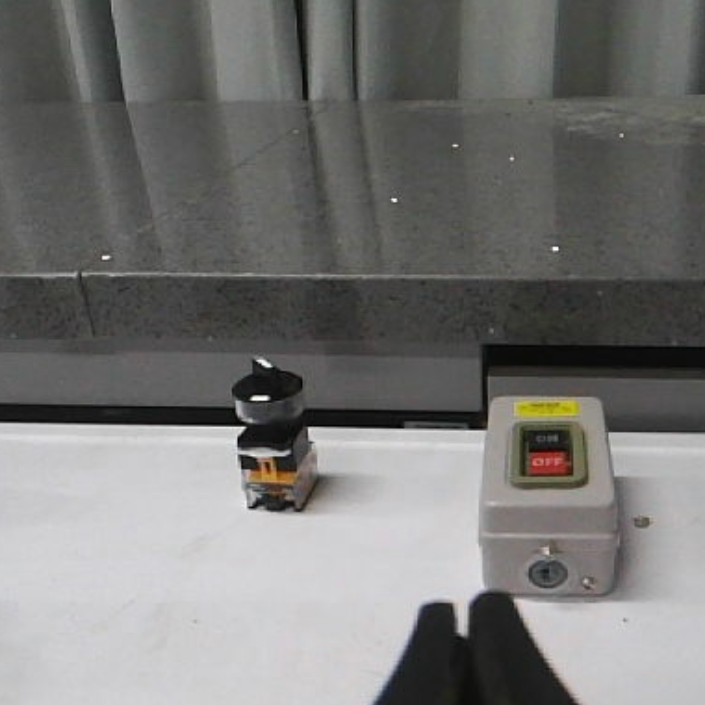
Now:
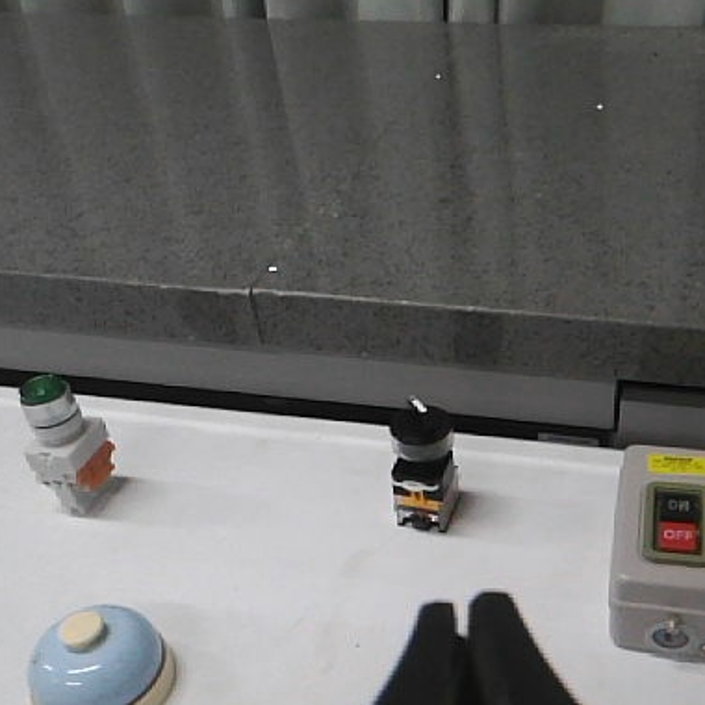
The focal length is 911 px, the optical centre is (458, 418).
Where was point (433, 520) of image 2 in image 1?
[287, 498]
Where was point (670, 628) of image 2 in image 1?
[546, 557]
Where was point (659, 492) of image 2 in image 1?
[526, 430]
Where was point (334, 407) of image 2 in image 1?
[182, 413]
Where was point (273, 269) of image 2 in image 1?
[106, 258]
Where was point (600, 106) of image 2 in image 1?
[456, 145]
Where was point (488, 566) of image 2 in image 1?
[350, 538]
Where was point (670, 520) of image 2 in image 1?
[539, 450]
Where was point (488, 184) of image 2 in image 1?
[343, 195]
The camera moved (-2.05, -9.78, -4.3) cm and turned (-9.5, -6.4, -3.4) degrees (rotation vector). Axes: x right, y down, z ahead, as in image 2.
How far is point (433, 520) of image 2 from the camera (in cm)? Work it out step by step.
Same point in image 1: (287, 498)
Lens distortion: small
Without the rotation = (287, 498) rotated by (9.5, 6.4, 3.4) degrees = (391, 339)
Disparity in y = 339 − 520 = -181 px
Pixels from centre = 339 − 418 = -79 px
Depth = (focal length × move down − pixels from centre × move ahead) ÷ disparity = (911 × (-9.78) − (-79) × (-4.3)) ÷ (-181) = (-8909.58 − 339.7) ÷ (-181) = -9249.28 ÷ (-181) = 51.1 cm
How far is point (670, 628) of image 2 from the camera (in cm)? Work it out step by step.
Same point in image 1: (546, 557)
Lens distortion: small
Without the rotation = (546, 557) rotated by (9.5, 6.4, 3.4) degrees = (645, 414)
Disparity in y = 414 − 628 = -214 px
Pixels from centre = 414 − 418 = -4 px
Depth = (focal length × move down − pixels from centre × move ahead) ÷ disparity = (911 × (-9.78) − (-4) × (-4.3)) ÷ (-214) = (-8909.58 − 17.2) ÷ (-214) = -8926.78 ÷ (-214) = 41.7 cm
